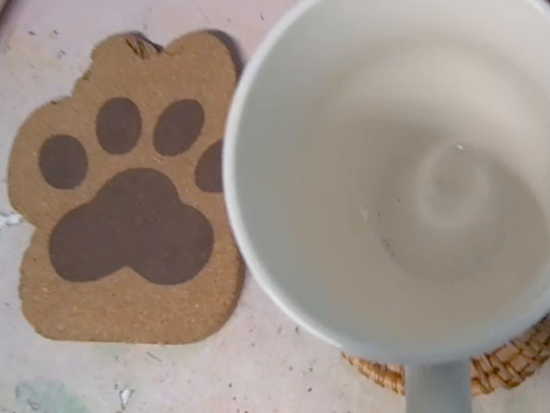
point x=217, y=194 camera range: 0.245 meters
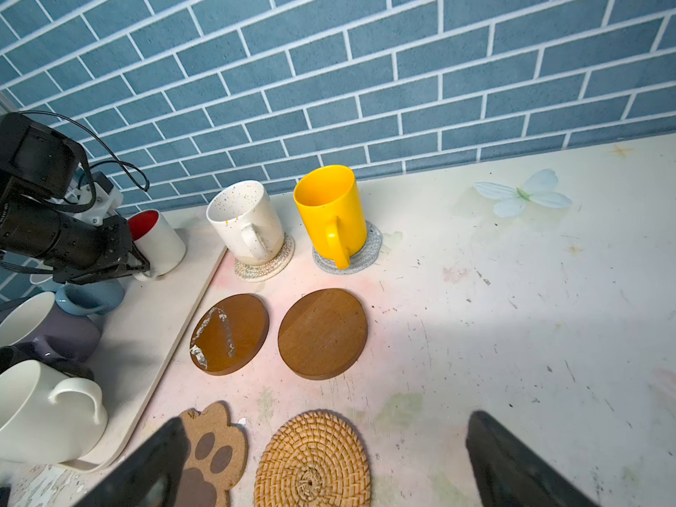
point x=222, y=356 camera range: 0.345 meters
